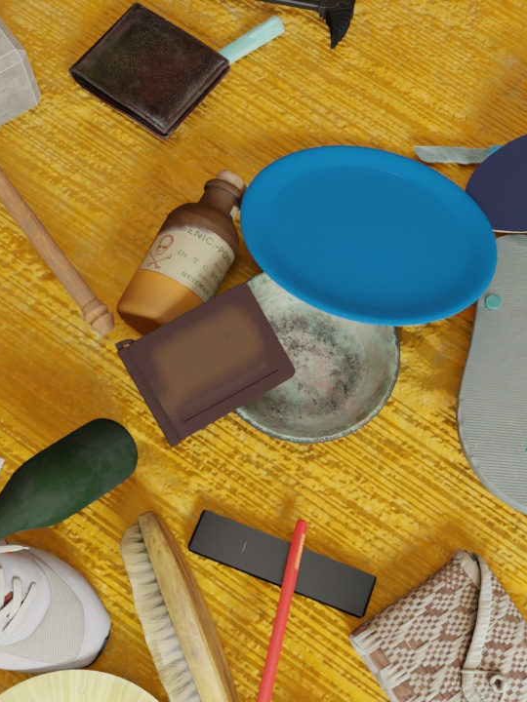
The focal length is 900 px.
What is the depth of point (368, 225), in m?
0.76
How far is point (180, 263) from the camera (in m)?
0.73
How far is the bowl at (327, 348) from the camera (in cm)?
75.7
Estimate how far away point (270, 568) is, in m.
0.71
